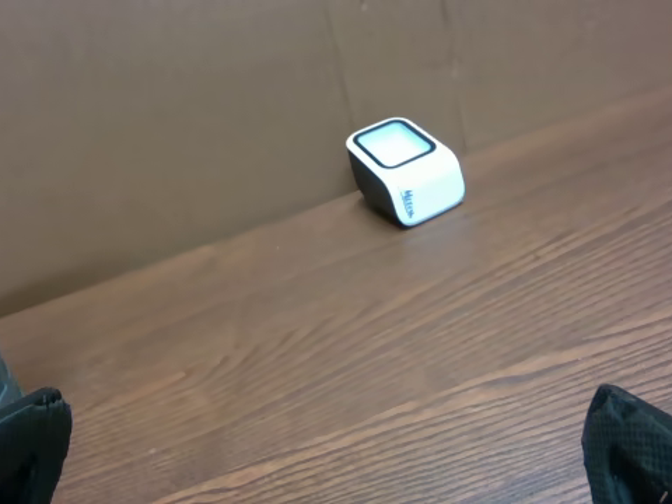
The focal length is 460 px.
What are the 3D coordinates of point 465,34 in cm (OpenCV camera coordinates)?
(16.3, -27.5, 58.2)

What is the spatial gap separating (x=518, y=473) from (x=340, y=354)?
15.3 cm

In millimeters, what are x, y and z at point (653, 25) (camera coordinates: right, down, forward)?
(425, -304, 629)

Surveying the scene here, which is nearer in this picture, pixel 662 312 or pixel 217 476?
pixel 217 476

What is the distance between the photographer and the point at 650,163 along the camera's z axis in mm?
492

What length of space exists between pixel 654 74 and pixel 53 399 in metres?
0.812

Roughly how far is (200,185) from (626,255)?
0.476m

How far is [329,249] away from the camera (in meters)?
0.514

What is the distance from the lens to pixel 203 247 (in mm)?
611

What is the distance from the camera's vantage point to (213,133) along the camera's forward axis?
0.570 metres

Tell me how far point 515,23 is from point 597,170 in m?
0.225

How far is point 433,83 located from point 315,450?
0.484 m

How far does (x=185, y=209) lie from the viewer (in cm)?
60.4

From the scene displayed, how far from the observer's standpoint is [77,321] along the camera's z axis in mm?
523

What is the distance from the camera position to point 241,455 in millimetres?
302

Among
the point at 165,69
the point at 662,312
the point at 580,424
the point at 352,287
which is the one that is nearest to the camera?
the point at 580,424

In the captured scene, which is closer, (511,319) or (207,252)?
(511,319)

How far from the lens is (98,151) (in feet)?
1.808

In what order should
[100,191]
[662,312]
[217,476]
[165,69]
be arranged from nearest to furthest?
1. [217,476]
2. [662,312]
3. [165,69]
4. [100,191]

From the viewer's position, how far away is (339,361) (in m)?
0.356

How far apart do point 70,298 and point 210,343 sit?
286mm

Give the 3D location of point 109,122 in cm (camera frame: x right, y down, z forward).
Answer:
(-27.6, -15.8, 53.9)

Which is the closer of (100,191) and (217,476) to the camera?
(217,476)
